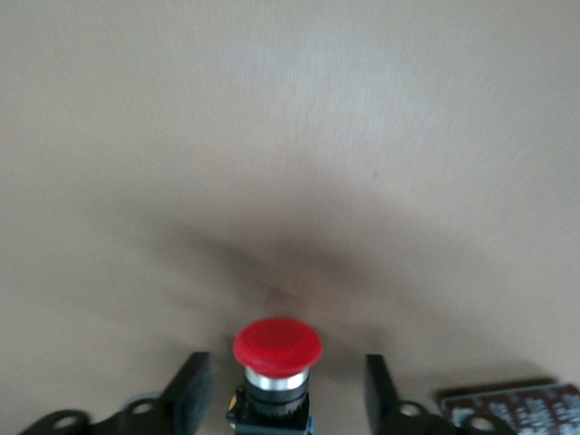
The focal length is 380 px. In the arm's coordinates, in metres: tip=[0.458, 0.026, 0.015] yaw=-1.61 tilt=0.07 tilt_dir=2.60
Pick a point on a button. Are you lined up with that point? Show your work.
Button: pixel (278, 345)
Going straight down, the gripper lands at: (289, 372)
Error right in the picture ~ -0.004 m
Error up in the picture ~ 0.015 m
Picture right, in the arm's axes = (cos(yaw), sin(yaw)) = (cos(-1.61), sin(-1.61)) = (-0.039, -0.999)
Picture up, in the arm's axes = (-sin(yaw), cos(yaw)) = (0.999, -0.039)
Move = error right * picture right + error up * picture up = -0.004 * (-0.039, -0.999) + 0.015 * (0.999, -0.039) = (0.015, 0.003) m
Goal = tip + move = (0.458, 0.026) + (0.015, 0.003) = (0.473, 0.029) m
Length of the move = sqrt(0.015**2 + 0.003**2) = 0.015 m
Lined up (within 0.02 m)? 0.015 < 0.02, so yes
